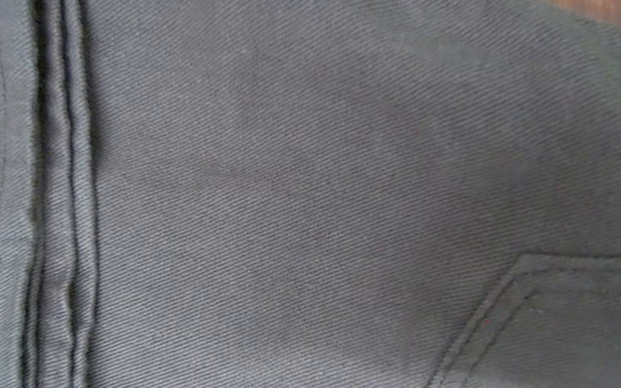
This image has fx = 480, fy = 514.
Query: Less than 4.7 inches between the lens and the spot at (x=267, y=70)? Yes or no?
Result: no
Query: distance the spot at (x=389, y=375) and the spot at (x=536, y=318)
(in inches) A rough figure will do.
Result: 2
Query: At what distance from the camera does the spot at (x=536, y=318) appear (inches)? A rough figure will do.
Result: 6
